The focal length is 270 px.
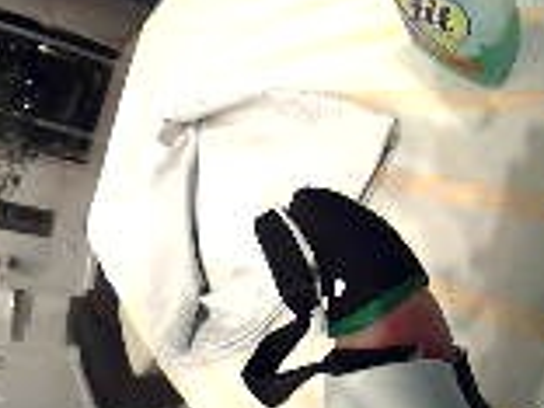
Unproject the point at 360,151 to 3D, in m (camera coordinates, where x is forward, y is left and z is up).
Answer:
(0.196, -0.066, 0.036)

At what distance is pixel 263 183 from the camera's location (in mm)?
260

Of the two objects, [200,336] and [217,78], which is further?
[217,78]

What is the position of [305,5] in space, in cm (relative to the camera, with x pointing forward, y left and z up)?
(27.8, -5.4, 23.6)

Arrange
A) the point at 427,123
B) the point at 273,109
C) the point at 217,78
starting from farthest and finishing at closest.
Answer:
1. the point at 217,78
2. the point at 273,109
3. the point at 427,123

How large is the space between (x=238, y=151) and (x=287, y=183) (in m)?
0.08

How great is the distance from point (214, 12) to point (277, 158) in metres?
0.40

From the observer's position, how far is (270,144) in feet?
0.86

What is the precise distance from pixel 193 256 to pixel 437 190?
22.9 centimetres

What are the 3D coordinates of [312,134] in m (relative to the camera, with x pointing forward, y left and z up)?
(0.230, -0.036, 0.059)

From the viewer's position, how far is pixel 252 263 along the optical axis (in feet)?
0.83

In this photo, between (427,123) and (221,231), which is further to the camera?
(221,231)

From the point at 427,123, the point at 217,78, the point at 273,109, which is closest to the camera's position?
the point at 427,123

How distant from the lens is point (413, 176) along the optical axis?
0.19 meters

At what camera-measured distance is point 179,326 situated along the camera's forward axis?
26.0 cm

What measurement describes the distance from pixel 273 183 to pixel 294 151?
1.36 inches

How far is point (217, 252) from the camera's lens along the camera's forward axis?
0.908 ft

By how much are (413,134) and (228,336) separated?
23.8 centimetres

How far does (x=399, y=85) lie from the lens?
200mm

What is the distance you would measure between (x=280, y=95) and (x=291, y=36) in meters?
0.12

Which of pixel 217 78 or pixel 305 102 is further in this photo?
pixel 217 78

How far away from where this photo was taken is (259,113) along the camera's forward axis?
27.9 cm

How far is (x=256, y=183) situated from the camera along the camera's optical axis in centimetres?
26.5
